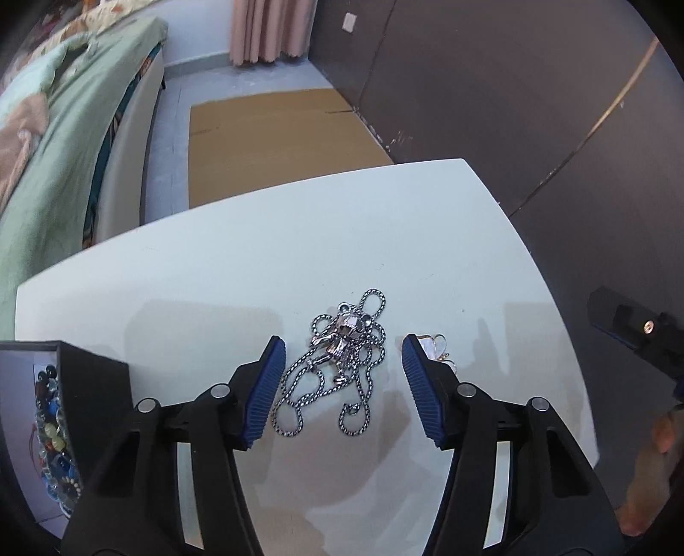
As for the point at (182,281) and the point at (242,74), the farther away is the point at (242,74).
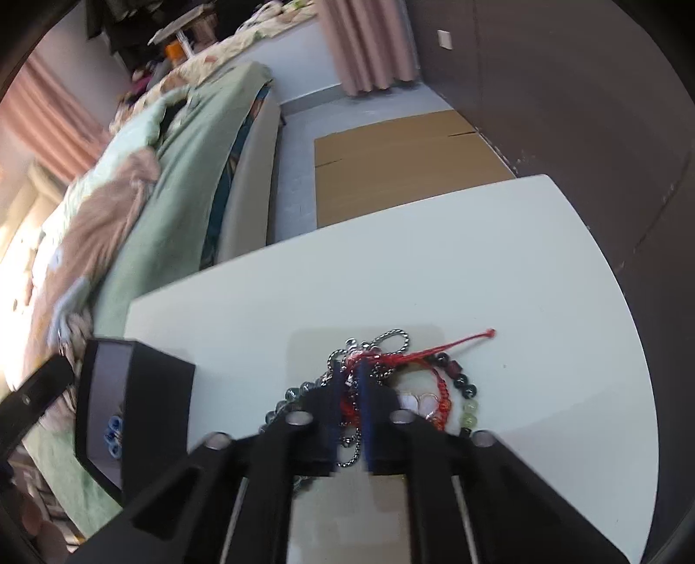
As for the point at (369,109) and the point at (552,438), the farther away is the point at (369,109).
